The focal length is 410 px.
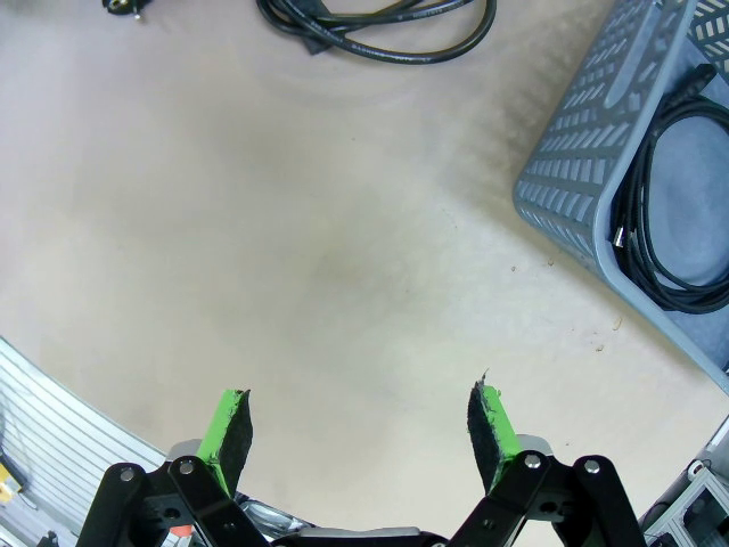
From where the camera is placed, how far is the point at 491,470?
0.344 ft

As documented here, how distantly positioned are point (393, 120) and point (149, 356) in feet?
0.79

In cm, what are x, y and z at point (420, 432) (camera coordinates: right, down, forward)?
(4.2, 11.2, 29.2)

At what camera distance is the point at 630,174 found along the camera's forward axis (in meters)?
0.22

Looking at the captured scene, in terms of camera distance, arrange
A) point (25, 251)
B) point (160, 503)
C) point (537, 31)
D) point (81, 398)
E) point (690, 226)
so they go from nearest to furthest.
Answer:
1. point (160, 503)
2. point (537, 31)
3. point (690, 226)
4. point (25, 251)
5. point (81, 398)

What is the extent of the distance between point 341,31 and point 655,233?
0.810 feet

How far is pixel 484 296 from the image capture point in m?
0.26

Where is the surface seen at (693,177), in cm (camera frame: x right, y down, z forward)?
(24.2, -7.7, 22.7)

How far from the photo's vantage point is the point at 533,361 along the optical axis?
0.27m

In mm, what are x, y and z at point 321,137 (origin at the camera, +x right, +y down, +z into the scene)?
(-26, -86, 235)

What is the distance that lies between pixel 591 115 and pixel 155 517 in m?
0.23

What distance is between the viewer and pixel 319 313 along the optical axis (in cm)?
26.6

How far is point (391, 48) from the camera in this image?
0.22 metres

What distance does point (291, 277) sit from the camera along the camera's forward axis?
0.26m

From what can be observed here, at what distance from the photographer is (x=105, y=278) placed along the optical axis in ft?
0.87

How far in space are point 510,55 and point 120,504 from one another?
0.28 m

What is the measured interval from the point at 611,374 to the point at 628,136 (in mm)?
225

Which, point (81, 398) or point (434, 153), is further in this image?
point (81, 398)

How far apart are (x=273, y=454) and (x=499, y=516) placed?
265 mm

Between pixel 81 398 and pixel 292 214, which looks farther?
pixel 81 398

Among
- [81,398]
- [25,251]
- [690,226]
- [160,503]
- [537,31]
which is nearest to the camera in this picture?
[160,503]

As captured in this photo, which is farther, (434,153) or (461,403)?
(461,403)

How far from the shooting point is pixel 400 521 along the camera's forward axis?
1.053 ft
